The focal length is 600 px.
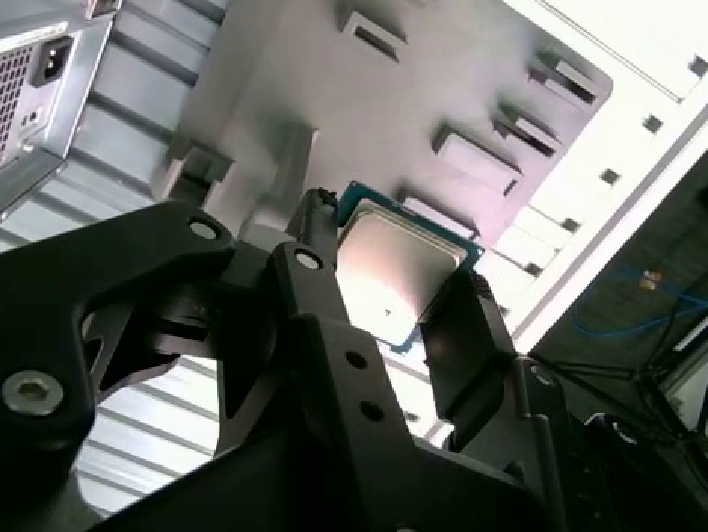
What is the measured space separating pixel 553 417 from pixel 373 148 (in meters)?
0.29

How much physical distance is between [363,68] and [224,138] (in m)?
0.10

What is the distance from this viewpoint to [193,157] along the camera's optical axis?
368 mm

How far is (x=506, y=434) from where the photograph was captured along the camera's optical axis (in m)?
0.11

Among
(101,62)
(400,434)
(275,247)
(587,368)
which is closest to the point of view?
(400,434)

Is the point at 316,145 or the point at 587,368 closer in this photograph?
the point at 316,145

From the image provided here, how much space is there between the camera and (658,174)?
1.305 ft

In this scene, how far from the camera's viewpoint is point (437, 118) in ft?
1.21

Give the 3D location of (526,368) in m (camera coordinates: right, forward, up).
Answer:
(0.035, 0.119, -0.021)

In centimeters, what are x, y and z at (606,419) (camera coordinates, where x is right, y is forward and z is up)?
(5.0, 11.8, -3.1)

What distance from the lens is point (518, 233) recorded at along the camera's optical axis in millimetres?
416

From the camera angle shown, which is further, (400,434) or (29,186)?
(29,186)

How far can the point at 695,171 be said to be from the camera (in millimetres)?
1293

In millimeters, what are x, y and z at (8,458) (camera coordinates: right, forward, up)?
(-36, 60, -20)

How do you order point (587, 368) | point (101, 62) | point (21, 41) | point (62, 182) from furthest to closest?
point (587, 368) > point (62, 182) > point (101, 62) > point (21, 41)

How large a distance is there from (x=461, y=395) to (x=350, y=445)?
0.207 ft

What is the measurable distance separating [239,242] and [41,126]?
29.3 centimetres

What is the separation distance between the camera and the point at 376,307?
154 mm

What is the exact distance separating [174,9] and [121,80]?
0.05 metres

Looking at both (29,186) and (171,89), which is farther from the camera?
(171,89)

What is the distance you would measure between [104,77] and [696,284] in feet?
4.76

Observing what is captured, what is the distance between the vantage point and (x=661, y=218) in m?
1.35

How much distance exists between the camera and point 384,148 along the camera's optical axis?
1.240 feet
